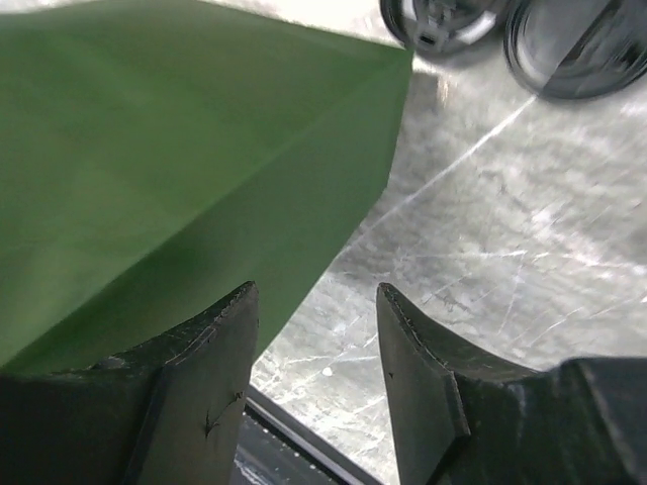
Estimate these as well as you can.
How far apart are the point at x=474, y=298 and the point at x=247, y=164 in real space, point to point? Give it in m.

0.234

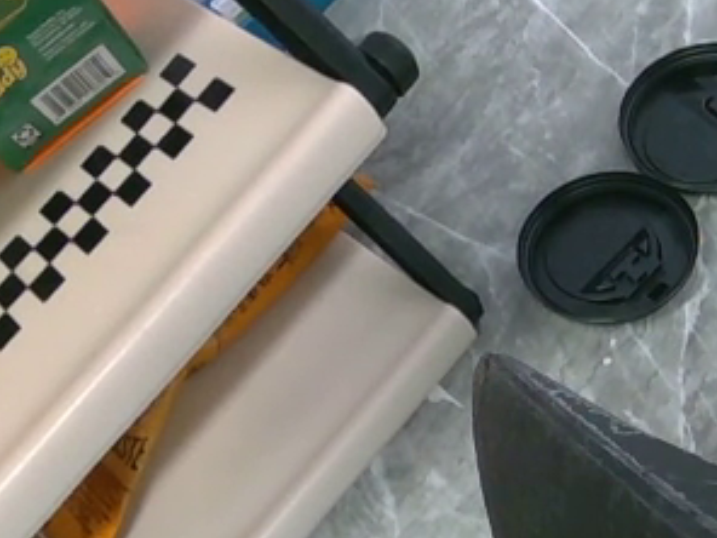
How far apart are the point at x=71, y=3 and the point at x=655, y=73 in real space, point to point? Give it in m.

0.358

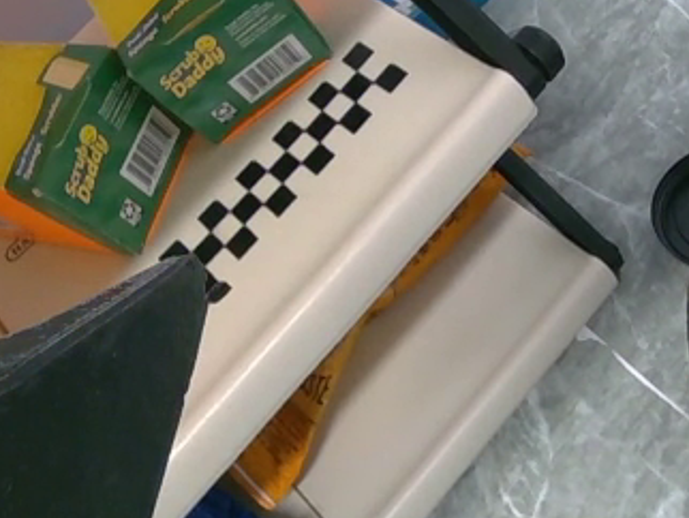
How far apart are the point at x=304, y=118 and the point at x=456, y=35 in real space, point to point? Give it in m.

0.082

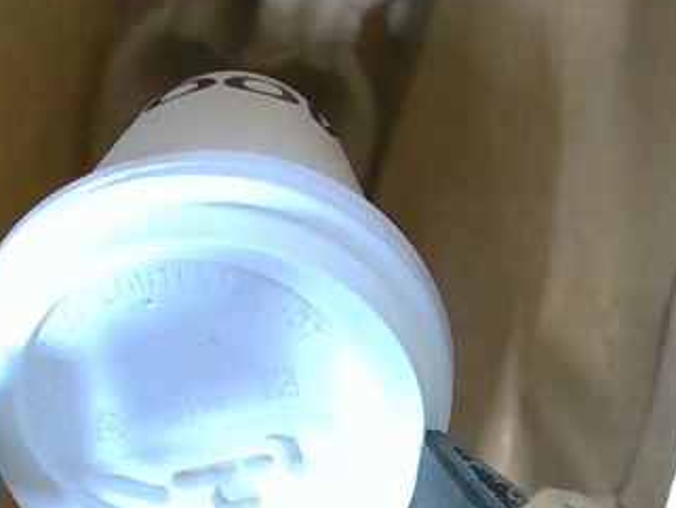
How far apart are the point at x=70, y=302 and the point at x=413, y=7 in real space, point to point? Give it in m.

0.186

